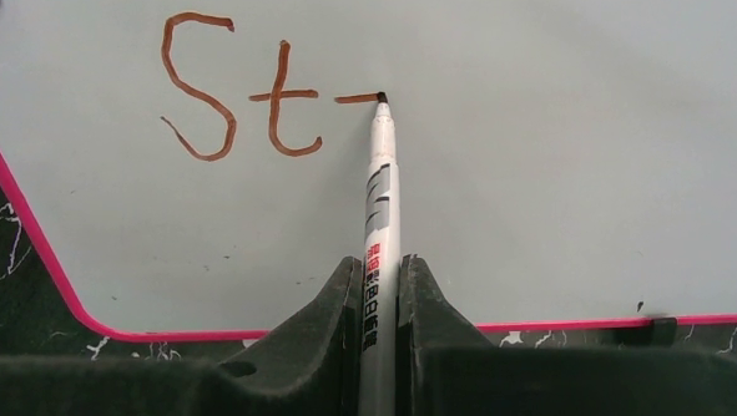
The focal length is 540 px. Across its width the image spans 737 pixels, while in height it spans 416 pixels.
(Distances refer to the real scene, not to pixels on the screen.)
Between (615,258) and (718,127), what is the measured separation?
0.241ft

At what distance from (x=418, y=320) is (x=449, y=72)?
0.114 metres

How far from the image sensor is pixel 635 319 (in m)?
0.269

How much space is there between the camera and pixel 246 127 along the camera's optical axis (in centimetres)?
20.0

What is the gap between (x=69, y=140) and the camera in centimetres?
20.4

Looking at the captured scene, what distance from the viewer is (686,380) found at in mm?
32

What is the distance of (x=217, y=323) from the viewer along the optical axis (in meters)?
0.270

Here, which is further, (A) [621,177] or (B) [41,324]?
(B) [41,324]

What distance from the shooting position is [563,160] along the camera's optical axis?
0.680ft

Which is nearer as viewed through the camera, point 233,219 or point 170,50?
point 170,50

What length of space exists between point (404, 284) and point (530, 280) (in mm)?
149

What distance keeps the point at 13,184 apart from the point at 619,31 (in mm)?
229

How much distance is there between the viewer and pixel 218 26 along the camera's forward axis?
0.177 metres

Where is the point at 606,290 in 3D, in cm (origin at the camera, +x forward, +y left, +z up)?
(25.6, -11.7, -4.1)

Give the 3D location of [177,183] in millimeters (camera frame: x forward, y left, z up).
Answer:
(217, 74, 9)

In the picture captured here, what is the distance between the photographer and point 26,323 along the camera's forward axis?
0.970 feet

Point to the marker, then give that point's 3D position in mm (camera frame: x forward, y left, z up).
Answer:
[382,170], at (163, -4, 11)

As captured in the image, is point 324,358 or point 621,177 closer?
point 324,358
